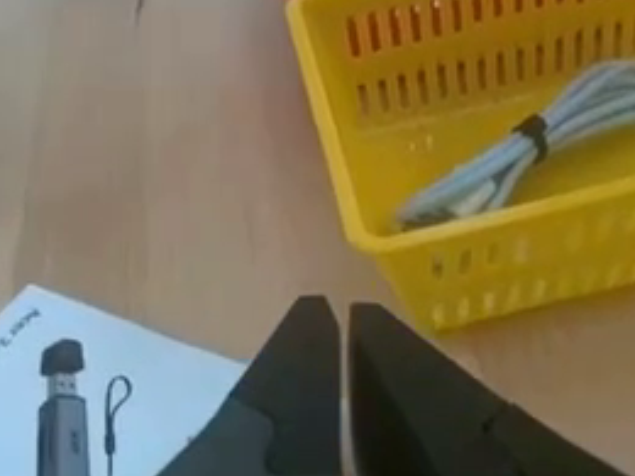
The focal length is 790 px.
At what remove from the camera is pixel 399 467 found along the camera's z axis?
8.3 cm

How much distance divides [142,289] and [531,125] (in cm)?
13.4

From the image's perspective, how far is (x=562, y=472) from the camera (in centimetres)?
6.5

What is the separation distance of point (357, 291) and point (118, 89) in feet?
0.504

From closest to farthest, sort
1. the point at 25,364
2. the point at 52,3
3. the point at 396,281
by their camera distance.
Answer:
1. the point at 396,281
2. the point at 25,364
3. the point at 52,3

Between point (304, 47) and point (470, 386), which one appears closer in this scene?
point (470, 386)

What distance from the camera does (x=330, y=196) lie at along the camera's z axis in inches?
10.77

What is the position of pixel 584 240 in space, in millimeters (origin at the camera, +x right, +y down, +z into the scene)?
(66, 0, 199)

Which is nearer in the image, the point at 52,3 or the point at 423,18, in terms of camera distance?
the point at 423,18

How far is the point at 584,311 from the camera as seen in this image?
228 millimetres

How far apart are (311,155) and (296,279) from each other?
0.184 ft

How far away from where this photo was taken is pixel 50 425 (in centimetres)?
20.0

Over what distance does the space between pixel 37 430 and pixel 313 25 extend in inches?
5.78

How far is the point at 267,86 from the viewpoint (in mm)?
319

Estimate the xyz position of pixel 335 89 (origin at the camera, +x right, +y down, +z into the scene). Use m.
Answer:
(0.006, -0.048, 0.253)

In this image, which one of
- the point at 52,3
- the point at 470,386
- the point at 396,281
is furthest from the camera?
the point at 52,3

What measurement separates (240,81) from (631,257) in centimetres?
17.4

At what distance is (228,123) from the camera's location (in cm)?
30.8

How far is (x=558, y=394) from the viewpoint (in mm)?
213

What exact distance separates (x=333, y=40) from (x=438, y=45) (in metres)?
0.037

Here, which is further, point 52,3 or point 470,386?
point 52,3

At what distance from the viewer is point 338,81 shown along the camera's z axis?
0.267m

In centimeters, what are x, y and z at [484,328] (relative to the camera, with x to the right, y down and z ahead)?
(4.7, 2.6, 22.9)
